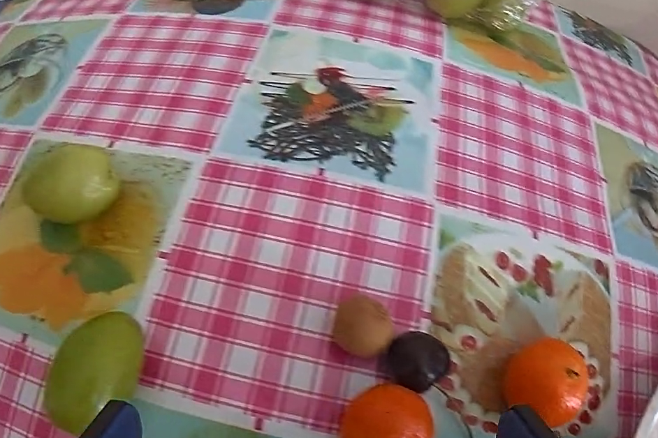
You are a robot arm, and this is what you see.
* **width of the brown kiwi:** 25 mm
* **the brown kiwi or the green mango in front:** the green mango
* **measured depth of the green apple:** 171 mm
